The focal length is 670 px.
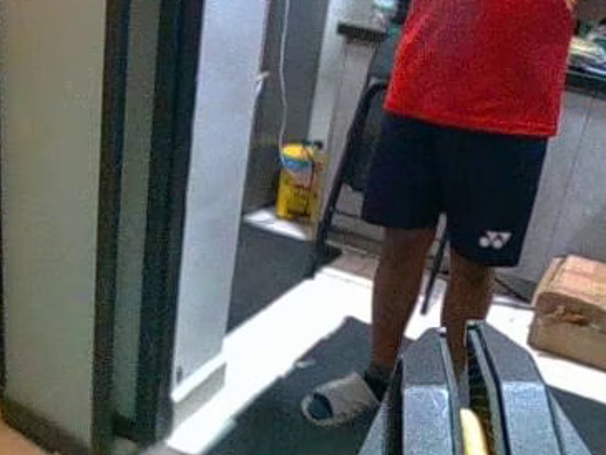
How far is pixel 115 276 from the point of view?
1.057 m

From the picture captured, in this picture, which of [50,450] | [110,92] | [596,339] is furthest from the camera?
[596,339]

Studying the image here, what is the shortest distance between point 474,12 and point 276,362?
2.846 feet

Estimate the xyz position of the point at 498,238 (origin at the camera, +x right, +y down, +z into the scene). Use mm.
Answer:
(361, 21, 1189)

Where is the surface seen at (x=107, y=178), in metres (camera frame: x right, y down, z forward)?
(-0.280, -0.069, 1.005)

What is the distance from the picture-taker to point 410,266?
1310mm

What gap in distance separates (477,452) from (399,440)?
12mm

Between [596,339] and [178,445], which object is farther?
[596,339]

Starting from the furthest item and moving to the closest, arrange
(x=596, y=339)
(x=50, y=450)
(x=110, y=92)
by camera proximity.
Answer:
1. (x=596, y=339)
2. (x=50, y=450)
3. (x=110, y=92)

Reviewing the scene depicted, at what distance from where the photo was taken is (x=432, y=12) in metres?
1.147

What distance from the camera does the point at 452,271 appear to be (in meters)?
1.297

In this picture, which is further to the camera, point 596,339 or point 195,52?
point 596,339

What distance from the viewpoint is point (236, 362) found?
151.1 cm

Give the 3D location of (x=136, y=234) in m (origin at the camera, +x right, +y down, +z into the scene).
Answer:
(-0.262, 0.014, 1.104)

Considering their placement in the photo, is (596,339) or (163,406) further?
(596,339)

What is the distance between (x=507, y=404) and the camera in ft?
0.266

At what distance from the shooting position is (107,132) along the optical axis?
3.235 feet

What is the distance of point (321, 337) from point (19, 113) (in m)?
0.876

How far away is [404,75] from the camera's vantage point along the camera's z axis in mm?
1204

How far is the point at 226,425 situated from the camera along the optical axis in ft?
4.323

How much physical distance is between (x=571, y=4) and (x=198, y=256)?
2.460 feet

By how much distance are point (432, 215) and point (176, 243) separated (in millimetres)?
476

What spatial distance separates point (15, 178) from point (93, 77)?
24.0 cm
